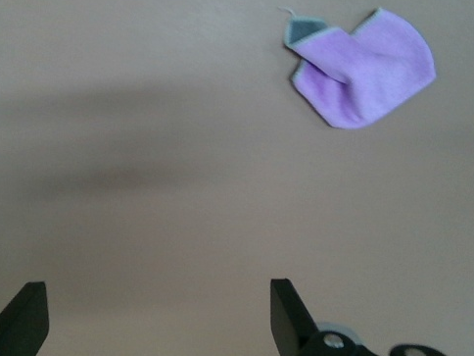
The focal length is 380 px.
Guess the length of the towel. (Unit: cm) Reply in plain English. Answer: The overall length of the towel works out to 18.5 centimetres.
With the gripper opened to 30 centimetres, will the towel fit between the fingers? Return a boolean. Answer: true
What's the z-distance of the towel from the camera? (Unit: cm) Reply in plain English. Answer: The range from the camera to the towel is 45.4 centimetres.
